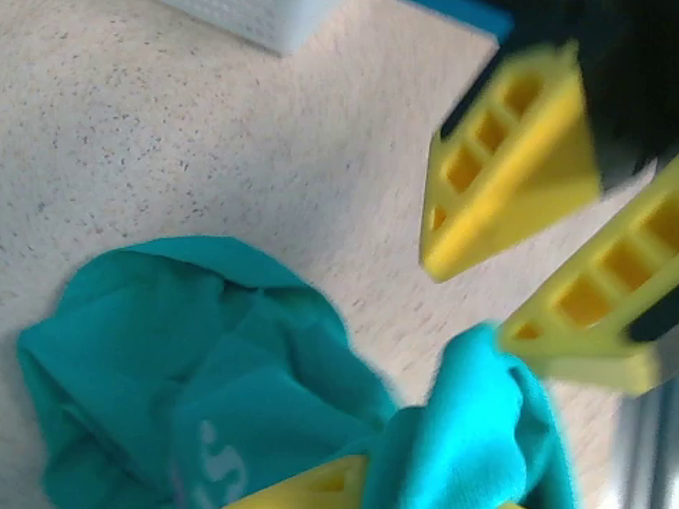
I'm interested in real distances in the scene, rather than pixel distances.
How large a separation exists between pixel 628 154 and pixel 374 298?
0.789ft

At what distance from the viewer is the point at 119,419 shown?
0.28 metres

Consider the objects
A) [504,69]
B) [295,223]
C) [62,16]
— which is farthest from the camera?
[62,16]

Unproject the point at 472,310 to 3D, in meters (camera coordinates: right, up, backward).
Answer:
(0.095, -0.040, -0.391)

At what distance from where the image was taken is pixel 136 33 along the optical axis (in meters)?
0.50

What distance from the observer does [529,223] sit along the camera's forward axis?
0.16 metres

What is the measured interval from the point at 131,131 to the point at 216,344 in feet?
0.66

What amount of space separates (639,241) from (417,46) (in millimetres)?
486

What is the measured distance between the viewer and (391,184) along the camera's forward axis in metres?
0.45

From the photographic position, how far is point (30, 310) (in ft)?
1.14

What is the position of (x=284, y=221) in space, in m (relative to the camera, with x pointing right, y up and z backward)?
(-0.040, 0.024, -0.412)

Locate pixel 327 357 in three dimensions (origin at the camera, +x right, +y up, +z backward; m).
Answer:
(-0.007, -0.062, -0.333)

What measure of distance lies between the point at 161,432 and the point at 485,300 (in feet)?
0.77

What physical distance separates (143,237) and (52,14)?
0.25 metres

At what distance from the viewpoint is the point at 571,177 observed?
0.508 ft

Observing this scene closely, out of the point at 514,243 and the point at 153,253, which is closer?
the point at 514,243

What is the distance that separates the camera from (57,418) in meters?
0.29

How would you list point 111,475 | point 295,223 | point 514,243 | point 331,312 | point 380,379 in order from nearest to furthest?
point 514,243
point 111,475
point 380,379
point 331,312
point 295,223

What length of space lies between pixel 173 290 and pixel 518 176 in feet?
0.85

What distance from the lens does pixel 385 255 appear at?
0.41m

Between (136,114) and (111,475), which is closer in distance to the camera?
(111,475)

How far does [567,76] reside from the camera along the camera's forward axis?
12.9 cm

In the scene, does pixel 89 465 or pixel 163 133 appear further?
pixel 163 133
